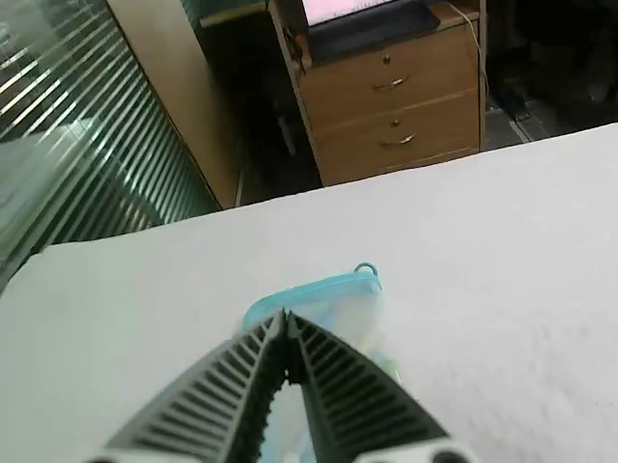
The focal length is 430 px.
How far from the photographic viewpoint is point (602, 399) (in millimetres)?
292

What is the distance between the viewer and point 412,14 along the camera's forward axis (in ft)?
3.859

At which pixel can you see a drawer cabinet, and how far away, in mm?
(396, 95), 1211 mm

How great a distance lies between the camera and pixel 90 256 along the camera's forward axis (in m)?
0.576

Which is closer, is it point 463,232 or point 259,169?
point 463,232

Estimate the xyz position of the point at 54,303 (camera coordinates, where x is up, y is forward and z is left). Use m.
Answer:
(-0.085, 0.522, 0.305)

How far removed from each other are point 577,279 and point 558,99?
5.875 ft

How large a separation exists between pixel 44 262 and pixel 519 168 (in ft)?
2.005

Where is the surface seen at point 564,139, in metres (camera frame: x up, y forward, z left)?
(0.107, 0.503, -0.292)

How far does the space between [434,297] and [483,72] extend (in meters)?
1.015

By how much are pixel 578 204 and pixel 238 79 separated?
1.483m

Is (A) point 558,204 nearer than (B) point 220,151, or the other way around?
(A) point 558,204

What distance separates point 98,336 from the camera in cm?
46.1

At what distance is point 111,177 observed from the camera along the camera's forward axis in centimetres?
86.1

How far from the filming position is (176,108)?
1115 mm

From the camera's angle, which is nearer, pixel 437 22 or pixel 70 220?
pixel 70 220

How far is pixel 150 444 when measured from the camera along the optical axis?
8.0 cm

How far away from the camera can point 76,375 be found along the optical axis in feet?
1.402
